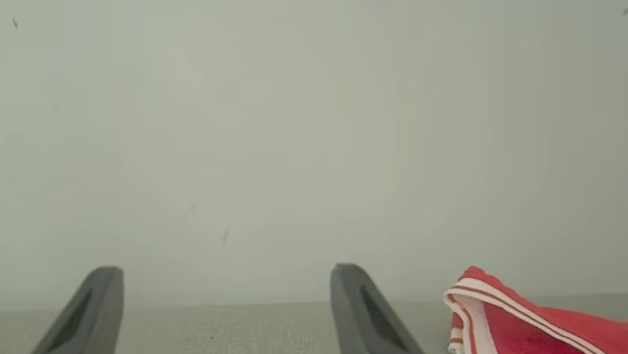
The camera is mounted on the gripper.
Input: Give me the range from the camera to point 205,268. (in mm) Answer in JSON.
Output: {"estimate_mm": 556}
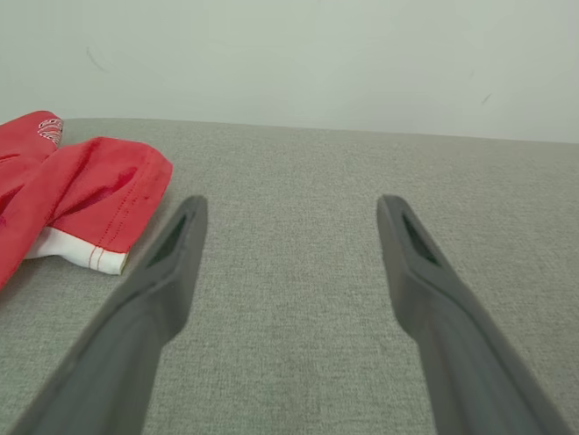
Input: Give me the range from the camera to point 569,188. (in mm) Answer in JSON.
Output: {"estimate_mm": 355}
